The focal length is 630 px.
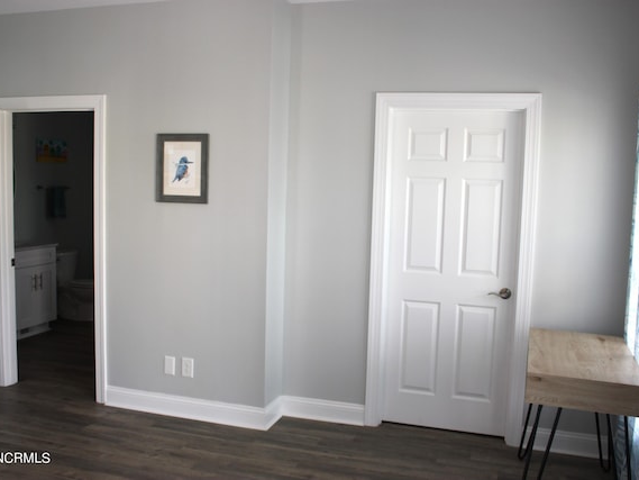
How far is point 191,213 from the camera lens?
13.2 feet

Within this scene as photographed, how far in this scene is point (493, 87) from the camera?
372 cm

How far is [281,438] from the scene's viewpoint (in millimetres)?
3815

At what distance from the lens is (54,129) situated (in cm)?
677

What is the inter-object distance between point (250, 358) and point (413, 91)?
1923mm

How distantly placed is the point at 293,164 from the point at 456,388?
1.75 metres

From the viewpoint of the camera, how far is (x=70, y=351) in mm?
5507

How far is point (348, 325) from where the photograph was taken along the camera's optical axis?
407 centimetres

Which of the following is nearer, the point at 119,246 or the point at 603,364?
the point at 603,364

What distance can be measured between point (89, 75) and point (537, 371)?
10.8ft

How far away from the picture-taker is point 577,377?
2.69 m

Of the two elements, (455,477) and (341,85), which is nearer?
(455,477)

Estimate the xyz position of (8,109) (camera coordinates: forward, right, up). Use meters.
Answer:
(4.42, -2.19, 0.92)

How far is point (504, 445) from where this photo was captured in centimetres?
381

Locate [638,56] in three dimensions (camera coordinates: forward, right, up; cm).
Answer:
(349, 174, 100)

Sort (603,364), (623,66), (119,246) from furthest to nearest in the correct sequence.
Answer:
(119,246) → (623,66) → (603,364)

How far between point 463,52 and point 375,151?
0.77 m

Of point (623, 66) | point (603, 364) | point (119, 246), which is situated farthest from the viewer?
point (119, 246)

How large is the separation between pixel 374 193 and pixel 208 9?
5.02ft

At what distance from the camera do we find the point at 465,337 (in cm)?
393

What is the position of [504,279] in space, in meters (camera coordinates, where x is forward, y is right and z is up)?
(3.85, 1.12, -0.24)

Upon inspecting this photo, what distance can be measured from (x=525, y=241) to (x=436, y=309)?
27.1 inches
